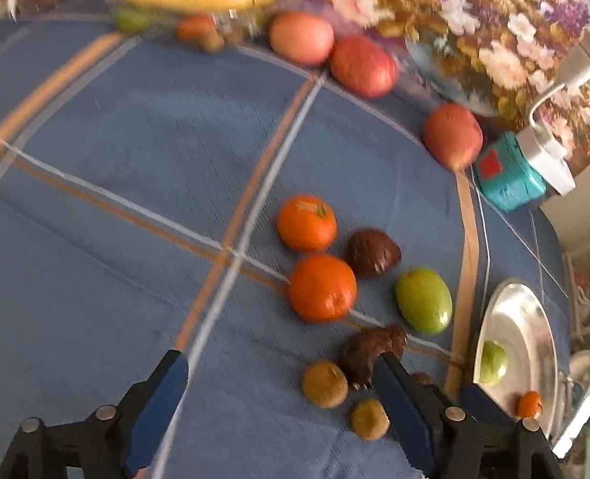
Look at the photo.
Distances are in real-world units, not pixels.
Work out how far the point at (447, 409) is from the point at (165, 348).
5.3 inches
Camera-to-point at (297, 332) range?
6.5 inches
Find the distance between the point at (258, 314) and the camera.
6.3 inches
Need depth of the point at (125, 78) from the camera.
7.6 inches
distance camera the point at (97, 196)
5.9 inches
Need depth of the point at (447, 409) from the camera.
2.7 inches
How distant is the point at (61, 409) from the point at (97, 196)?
5.1 inches
